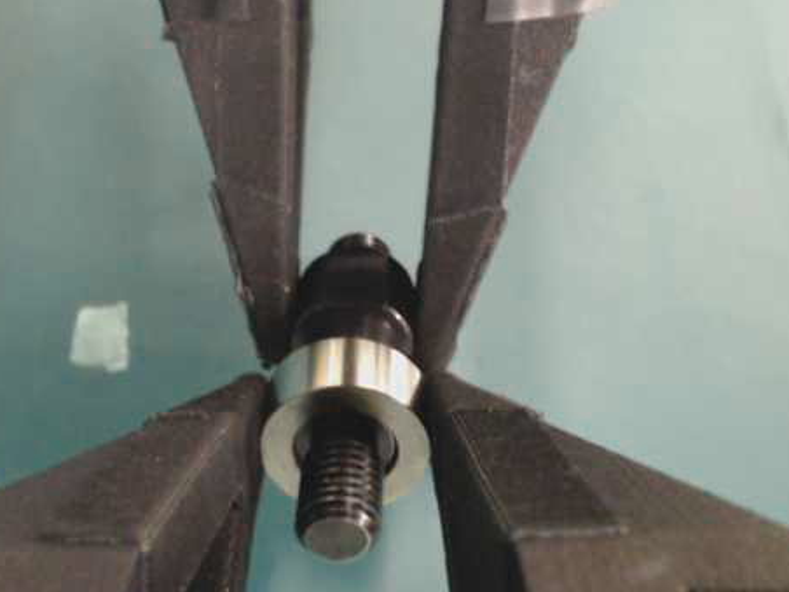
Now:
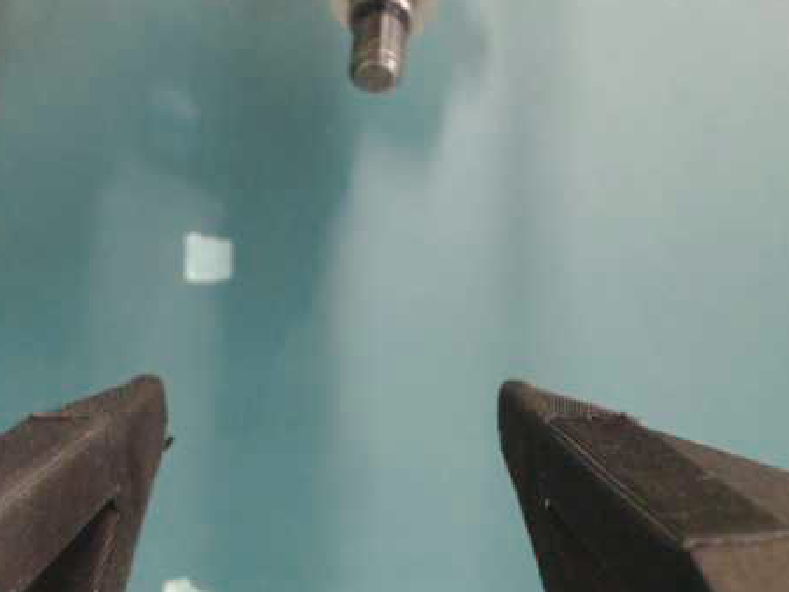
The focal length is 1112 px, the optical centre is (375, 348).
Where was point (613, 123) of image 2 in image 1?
hidden
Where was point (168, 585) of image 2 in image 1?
out of view
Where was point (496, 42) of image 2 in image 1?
hidden
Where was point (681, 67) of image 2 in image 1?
[741, 478]
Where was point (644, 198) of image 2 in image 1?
out of view
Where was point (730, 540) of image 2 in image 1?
on the gripper
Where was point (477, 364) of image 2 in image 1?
out of view
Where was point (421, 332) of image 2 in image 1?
out of view
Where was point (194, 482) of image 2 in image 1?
out of view
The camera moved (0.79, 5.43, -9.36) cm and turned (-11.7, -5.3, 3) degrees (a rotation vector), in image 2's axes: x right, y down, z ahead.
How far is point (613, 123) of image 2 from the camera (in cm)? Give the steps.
Same point in image 1: hidden, so can't triangulate
Estimated depth: about 29.5 cm
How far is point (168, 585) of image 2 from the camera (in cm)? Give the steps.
Same point in image 1: out of view, so can't triangulate
Estimated depth: about 23.8 cm
